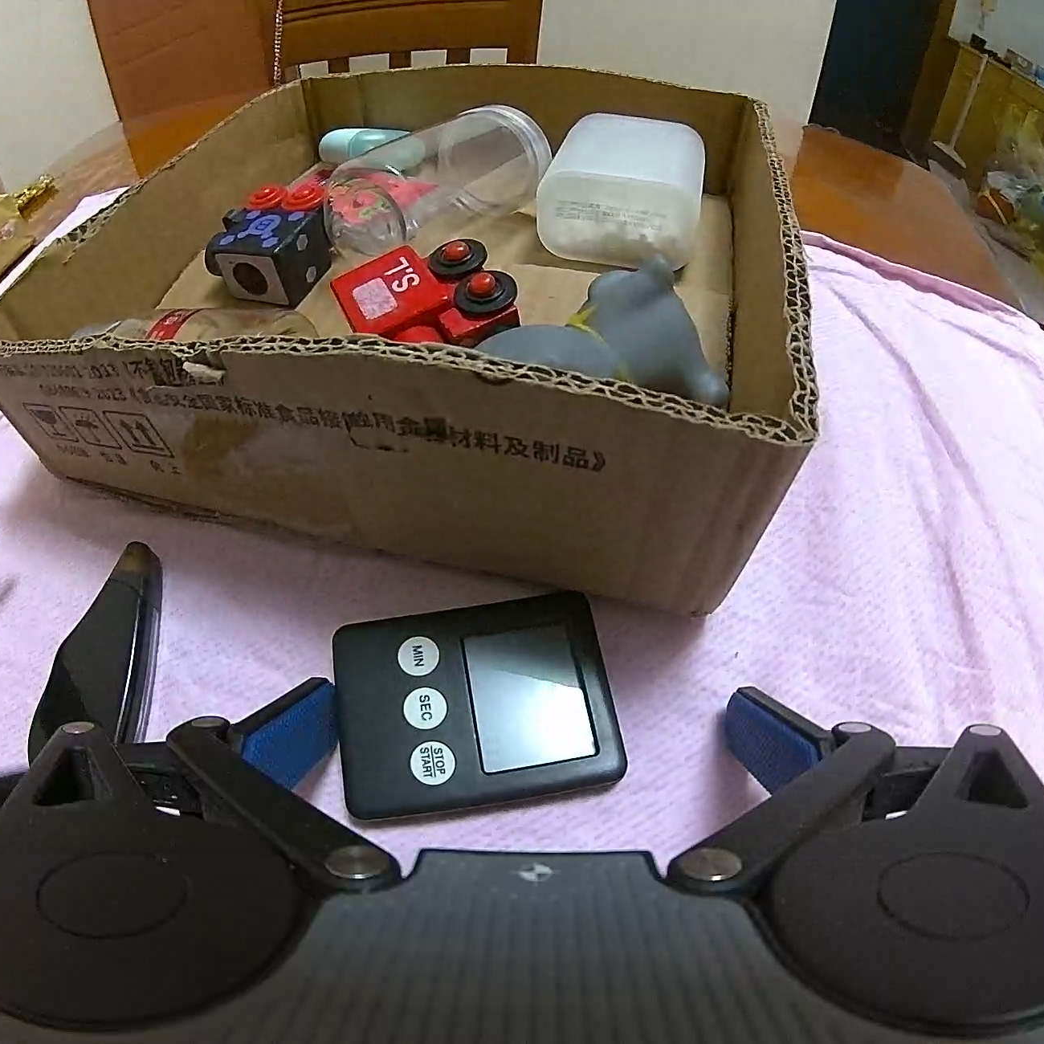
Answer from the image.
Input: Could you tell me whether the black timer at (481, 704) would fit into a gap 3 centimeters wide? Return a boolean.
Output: false
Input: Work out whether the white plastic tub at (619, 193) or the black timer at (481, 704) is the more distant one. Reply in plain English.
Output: Of the white plastic tub at (619, 193) and the black timer at (481, 704), the one with the larger depth is the white plastic tub.
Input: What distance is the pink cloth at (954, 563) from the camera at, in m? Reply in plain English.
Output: The distance between the lens and the pink cloth at (954, 563) is 0.169 meters.
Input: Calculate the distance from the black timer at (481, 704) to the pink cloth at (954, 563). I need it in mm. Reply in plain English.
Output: The distance of the black timer at (481, 704) from the pink cloth at (954, 563) is about 162 millimeters.
